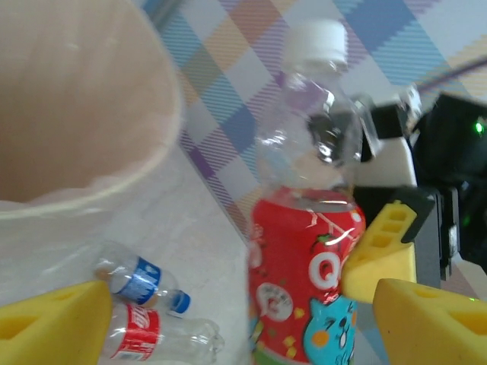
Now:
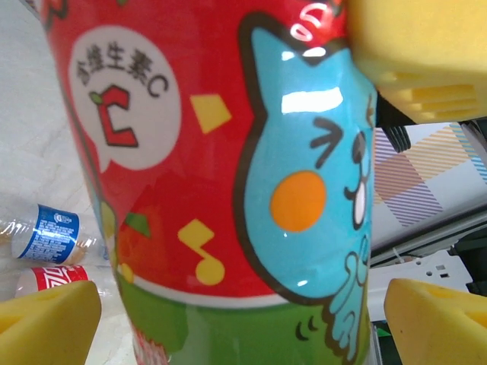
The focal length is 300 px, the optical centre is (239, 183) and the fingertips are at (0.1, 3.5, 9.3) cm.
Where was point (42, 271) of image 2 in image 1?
[131, 307]
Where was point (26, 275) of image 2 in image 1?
[120, 307]
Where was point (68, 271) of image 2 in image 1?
[148, 312]
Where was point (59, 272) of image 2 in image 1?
[142, 311]
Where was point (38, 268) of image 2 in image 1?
[128, 304]
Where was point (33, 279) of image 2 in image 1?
[124, 311]
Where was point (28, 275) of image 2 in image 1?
[121, 308]
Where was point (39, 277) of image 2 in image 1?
[129, 312]
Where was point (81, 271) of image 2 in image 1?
[155, 314]
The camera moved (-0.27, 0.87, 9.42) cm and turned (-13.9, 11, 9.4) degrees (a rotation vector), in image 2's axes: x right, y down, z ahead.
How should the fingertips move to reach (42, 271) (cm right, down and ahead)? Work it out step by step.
Match in image 1: (131, 307)
Lens distortion: small
Corrected for the turn = (131, 307) rotated by (13.9, -11, -9.4) degrees = (89, 255)
Disparity in x = 89 - 42 = 47 px
Pixels from centre = 89 - 239 = -150 px
Depth = (focal length * move right - pixels from centre * move ahead) / disparity = (300 * (-0.27) - (-150) * 9.42) / 47 = (-81 - (-1413)) / 47 = 1332 / 47 = 28.3 cm
Right of the camera ≈ -18.8 cm
Down from the camera ≈ 8.4 cm
Offset = (right, down, depth) - fingertips = (-18.8, 8.4, 28.3) - (0.1, 3.5, 9.3) = (-18.9, 4.9, 19.0) cm
If I closed now, would that point be between the fingertips? no
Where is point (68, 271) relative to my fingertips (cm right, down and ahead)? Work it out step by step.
Match in image 1: (148, 312)
Lens distortion: small
Corrected for the turn = (148, 312) rotated by (13.9, -11, -9.4) degrees = (108, 256)
Disparity in x = 108 - 68 = 40 px
Pixels from centre = 108 - 239 = -131 px
Depth = (focal length * move right - pixels from centre * move ahead) / disparity = (300 * (-0.27) - (-131) * 9.42) / 40 = (-81 - (-1234.02)) / 40 = 1153.02 / 40 = 28.8 cm
Right of the camera ≈ -16.6 cm
Down from the camera ≈ 8.6 cm
Offset = (right, down, depth) - fingertips = (-16.6, 8.6, 28.8) - (0.1, 3.5, 9.3) = (-16.7, 5.1, 19.5) cm
If I closed now, would that point be between the fingertips? no
